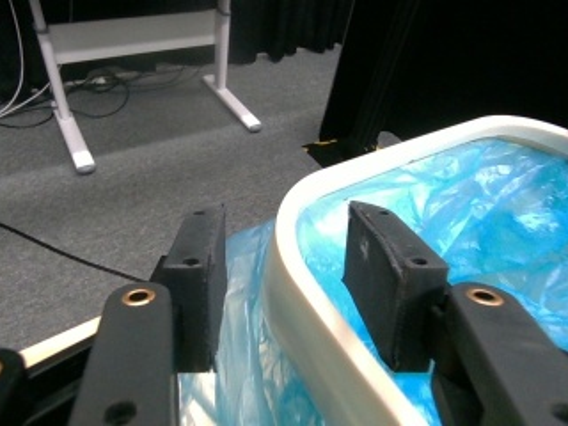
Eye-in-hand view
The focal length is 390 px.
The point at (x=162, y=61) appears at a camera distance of 198 centimeters.
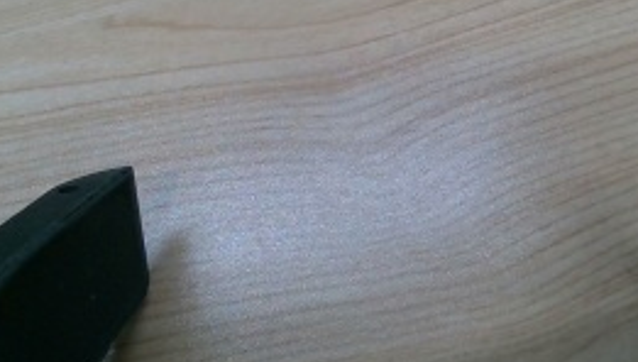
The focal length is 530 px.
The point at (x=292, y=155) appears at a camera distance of 11 centimeters.
